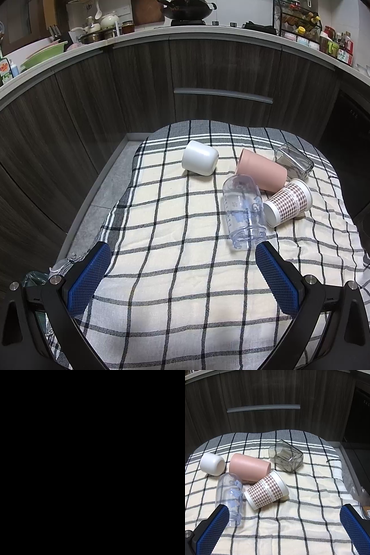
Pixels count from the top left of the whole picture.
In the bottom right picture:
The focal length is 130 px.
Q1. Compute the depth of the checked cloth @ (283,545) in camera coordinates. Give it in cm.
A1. 25.5 centimetres

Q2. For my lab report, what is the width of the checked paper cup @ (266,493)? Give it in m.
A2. 0.058 metres

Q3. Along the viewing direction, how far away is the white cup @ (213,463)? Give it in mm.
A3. 357 millimetres

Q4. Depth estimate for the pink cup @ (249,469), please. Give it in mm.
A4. 341 millimetres

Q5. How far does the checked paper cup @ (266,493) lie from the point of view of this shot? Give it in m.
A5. 0.294 metres

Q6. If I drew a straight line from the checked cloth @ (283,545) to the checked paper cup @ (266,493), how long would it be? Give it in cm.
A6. 12.6 centimetres

